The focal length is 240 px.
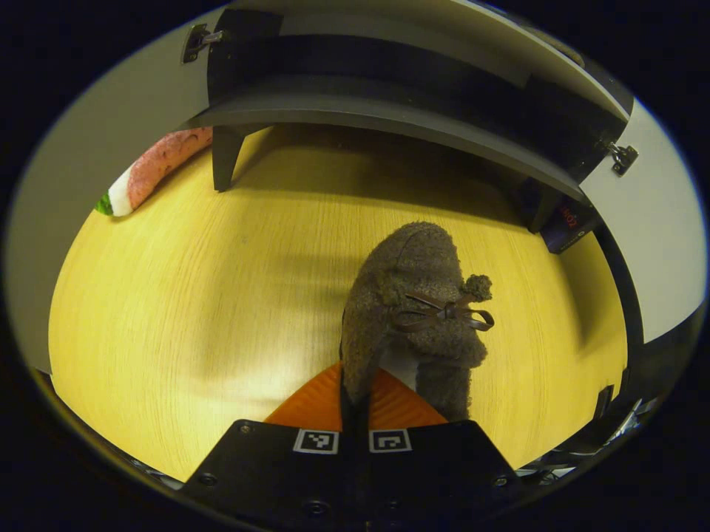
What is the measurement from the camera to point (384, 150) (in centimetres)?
33.1

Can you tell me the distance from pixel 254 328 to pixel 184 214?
16.9 cm

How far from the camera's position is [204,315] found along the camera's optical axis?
0.554ft

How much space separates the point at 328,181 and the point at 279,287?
0.160 metres

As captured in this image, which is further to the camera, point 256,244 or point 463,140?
point 256,244

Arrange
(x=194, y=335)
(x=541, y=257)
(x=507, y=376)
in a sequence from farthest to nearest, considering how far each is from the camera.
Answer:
(x=541, y=257), (x=507, y=376), (x=194, y=335)

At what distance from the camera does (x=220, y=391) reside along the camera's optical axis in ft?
0.461

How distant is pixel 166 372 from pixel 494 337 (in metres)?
0.316

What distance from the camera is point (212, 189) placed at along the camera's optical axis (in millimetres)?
234

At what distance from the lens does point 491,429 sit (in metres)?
0.152

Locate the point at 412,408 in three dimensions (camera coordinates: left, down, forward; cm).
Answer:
(-2.6, 7.2, 8.6)

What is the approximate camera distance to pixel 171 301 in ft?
0.545

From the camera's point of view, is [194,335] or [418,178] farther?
[418,178]

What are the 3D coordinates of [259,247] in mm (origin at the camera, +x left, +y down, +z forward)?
(90, -21, 212)

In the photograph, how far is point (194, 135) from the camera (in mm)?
208

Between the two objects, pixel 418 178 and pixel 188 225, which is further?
pixel 418 178

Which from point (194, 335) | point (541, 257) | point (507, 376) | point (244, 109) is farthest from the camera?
point (541, 257)

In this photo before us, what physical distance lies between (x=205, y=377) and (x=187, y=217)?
0.616 ft

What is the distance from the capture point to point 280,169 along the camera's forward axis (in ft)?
0.879

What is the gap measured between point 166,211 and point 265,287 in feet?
0.568

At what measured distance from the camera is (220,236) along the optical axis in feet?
0.683

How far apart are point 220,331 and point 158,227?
0.524 ft

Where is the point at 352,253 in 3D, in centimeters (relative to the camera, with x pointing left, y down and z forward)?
(0.2, -1.3, 22.7)
